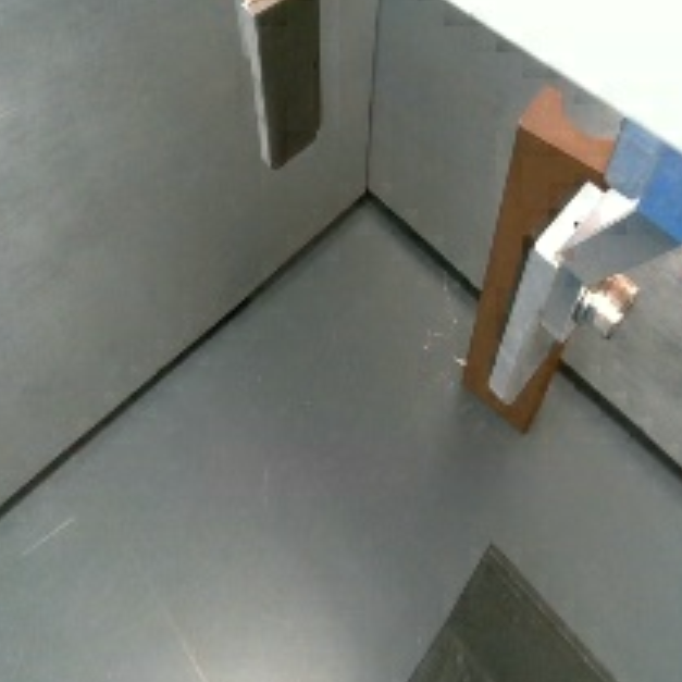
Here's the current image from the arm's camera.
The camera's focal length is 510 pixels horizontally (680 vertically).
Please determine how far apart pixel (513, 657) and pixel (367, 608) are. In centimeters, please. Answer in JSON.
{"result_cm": 7.5}
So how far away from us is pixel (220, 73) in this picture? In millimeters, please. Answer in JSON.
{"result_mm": 346}
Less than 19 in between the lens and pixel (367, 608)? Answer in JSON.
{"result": true}
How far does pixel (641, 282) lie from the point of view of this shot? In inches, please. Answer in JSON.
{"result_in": 11.9}
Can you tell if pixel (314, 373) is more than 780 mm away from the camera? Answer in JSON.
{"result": false}
